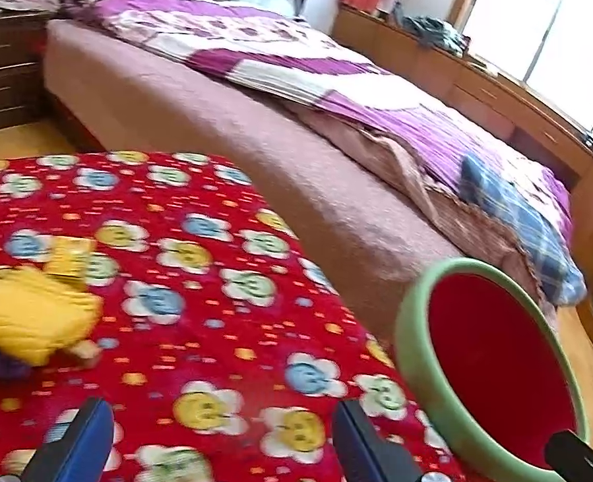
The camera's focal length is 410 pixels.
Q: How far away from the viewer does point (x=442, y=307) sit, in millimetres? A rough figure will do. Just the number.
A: 404
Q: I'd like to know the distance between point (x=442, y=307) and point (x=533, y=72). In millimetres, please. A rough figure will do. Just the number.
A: 3292
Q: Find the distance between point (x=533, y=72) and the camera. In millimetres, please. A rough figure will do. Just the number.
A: 2707
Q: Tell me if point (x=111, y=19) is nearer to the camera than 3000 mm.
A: Yes.
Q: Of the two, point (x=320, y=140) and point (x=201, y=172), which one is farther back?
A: point (x=320, y=140)
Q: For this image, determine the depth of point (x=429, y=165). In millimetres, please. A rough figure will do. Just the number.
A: 812
